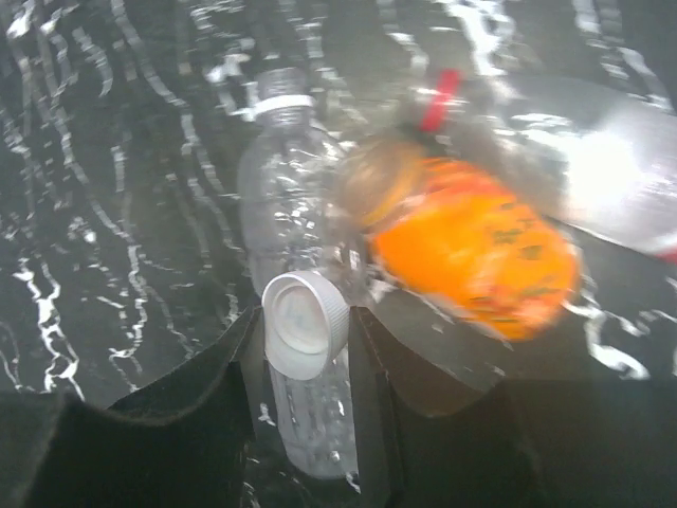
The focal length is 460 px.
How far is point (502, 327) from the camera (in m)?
0.213
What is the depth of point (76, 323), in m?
0.309
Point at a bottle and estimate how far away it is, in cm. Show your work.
Location: (635, 174)
Edge pixels: (572, 224), (621, 93)
Span in pixels = sqrt((621 - 572)^2 + (224 - 93)^2) = 140 px
Real span: about 6.2 cm
Depth = focal length * real span / span in pixels = 460 * 6.2 / 140 = 20.4 cm
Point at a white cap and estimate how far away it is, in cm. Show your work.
Location: (305, 306)
Edge pixels: (305, 271), (305, 379)
Span in pixels = 379 - 271 = 108 px
Real span: about 3.6 cm
Depth = focal length * real span / span in pixels = 460 * 3.6 / 108 = 15.3 cm
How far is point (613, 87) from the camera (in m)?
0.241
